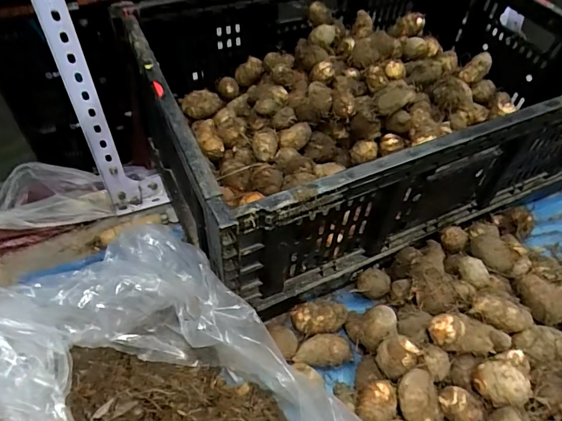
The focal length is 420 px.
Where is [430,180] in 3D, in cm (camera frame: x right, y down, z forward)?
(16.7, -3.3, 47.3)

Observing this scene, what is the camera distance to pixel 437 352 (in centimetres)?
42.1

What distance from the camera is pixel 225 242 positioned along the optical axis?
0.362 m

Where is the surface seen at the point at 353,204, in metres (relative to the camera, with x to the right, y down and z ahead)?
(0.075, -0.007, 0.442)

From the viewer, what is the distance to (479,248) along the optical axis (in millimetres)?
529

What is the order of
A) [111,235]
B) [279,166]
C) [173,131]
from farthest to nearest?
[111,235], [279,166], [173,131]

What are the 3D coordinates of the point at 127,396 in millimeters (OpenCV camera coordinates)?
(-157, 190, 433)

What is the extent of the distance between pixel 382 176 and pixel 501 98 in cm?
39.7

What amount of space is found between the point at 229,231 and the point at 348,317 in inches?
8.66

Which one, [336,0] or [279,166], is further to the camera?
[336,0]

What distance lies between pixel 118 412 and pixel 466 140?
444 millimetres

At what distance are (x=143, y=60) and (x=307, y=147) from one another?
0.237m

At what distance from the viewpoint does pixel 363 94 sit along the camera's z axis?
2.050 feet

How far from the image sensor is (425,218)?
1.838 ft

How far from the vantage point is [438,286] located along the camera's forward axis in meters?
0.462

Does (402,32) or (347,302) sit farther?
(402,32)

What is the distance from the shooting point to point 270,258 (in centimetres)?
45.2

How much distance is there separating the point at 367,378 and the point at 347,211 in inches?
7.00

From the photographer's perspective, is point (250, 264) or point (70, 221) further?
point (70, 221)

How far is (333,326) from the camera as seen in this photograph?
0.497 m

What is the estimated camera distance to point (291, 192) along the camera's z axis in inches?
14.41

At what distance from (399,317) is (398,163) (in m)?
0.178

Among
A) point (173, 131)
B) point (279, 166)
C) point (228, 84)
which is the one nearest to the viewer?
point (173, 131)
